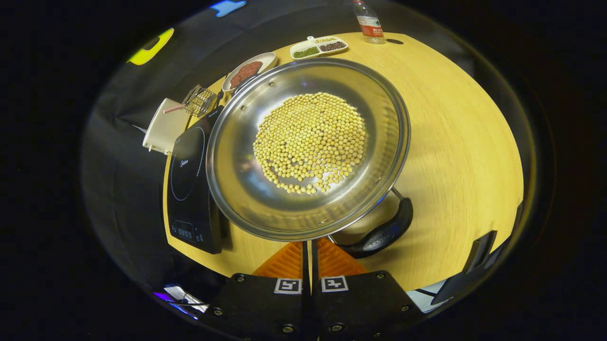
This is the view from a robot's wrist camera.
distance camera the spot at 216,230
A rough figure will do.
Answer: about 9 in
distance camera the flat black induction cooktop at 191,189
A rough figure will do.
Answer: about 10 in
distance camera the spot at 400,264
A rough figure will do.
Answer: about 6 in
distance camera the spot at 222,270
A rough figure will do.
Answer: about 10 in
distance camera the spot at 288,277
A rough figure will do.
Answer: about 3 in
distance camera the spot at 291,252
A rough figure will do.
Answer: about 4 in
